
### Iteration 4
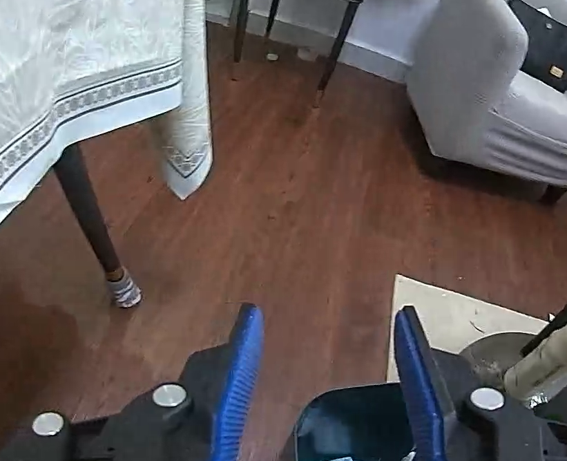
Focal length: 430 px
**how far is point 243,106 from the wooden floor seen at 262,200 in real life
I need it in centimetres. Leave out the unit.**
42.0

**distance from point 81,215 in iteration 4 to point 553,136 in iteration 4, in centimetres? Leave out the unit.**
119.5


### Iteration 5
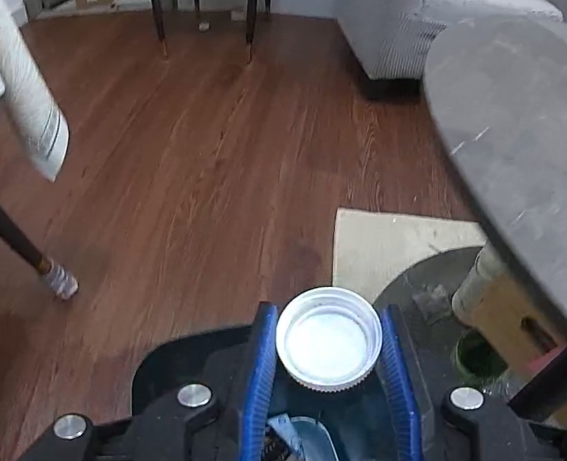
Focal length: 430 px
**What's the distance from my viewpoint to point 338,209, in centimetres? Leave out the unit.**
87.9

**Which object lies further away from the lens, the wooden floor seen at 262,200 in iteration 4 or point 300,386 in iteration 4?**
wooden floor seen at 262,200 in iteration 4

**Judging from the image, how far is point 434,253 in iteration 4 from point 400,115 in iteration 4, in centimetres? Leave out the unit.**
68.5

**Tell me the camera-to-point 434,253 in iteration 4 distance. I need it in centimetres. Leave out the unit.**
100.2

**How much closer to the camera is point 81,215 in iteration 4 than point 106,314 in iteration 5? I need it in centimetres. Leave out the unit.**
16.7

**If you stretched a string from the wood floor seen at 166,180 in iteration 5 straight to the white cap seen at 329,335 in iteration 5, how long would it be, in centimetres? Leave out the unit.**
87.1

